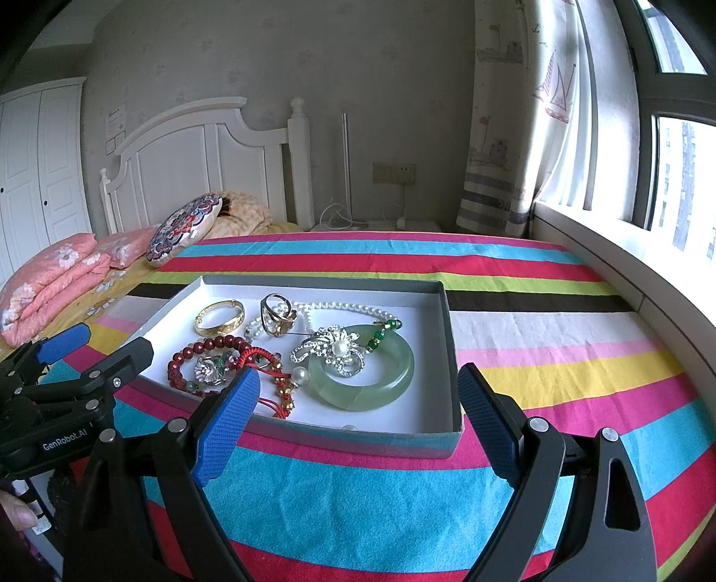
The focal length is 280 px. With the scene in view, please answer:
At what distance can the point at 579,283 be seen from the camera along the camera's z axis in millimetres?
324

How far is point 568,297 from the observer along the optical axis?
0.962 ft

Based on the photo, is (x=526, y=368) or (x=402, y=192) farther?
(x=402, y=192)

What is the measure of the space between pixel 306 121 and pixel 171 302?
1008mm

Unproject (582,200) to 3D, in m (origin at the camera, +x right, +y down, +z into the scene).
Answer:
(0.617, -0.266, 0.544)

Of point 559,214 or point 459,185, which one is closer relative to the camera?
point 559,214

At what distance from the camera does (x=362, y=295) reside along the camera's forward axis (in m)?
0.288

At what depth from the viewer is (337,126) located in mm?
975

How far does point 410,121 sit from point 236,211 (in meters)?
0.798

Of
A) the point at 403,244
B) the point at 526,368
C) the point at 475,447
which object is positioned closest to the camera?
the point at 475,447

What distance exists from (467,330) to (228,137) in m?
1.284

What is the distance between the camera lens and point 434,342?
23.1 cm

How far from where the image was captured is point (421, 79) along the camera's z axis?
833mm

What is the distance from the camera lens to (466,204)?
2.707 feet

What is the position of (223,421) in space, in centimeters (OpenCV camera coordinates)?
(-4.3, 4.0, 7.4)

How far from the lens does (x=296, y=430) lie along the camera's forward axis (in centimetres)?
14.3

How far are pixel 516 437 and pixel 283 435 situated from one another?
13.7 centimetres

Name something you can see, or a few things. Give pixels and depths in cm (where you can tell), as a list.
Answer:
- pale green jade bangle (358, 396)
- windowsill (627, 264)
- rhinestone brooch (336, 349): 19.7 cm
